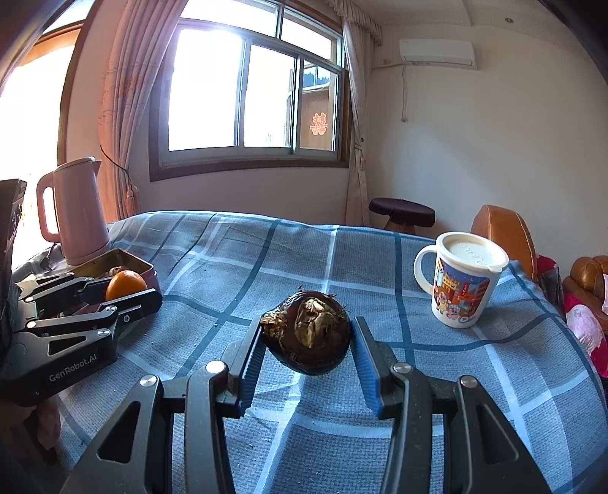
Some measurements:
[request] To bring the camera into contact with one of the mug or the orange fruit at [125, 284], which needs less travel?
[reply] the orange fruit
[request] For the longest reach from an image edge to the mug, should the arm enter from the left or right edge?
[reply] left
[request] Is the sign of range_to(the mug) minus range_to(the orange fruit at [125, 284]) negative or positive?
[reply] positive
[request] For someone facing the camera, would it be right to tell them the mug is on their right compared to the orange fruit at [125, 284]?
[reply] no
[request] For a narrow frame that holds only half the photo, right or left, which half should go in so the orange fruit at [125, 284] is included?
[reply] left
